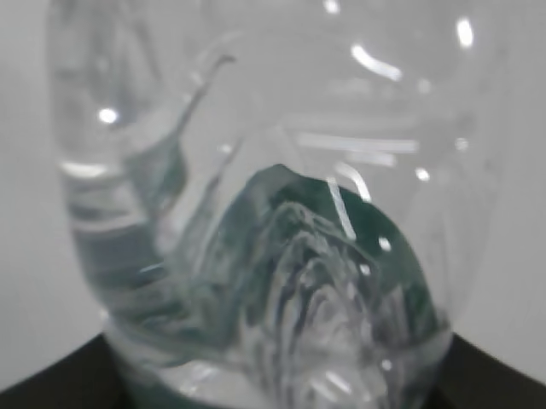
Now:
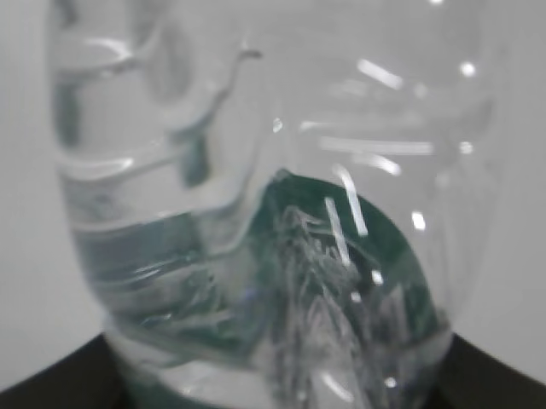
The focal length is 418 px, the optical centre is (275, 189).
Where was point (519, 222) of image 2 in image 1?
out of view
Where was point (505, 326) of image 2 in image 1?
out of view
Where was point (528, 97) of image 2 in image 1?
out of view
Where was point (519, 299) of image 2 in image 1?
out of view
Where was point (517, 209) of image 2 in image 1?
out of view
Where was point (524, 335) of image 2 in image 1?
out of view
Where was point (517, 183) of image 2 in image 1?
out of view
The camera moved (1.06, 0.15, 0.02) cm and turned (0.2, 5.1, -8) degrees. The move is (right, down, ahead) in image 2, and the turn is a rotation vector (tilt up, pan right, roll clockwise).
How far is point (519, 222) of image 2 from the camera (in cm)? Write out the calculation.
In image 1: out of view, so can't triangulate
Estimated depth ≈ 28.2 cm
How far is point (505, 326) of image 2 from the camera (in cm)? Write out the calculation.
In image 1: out of view, so can't triangulate
Estimated depth ≈ 27.1 cm
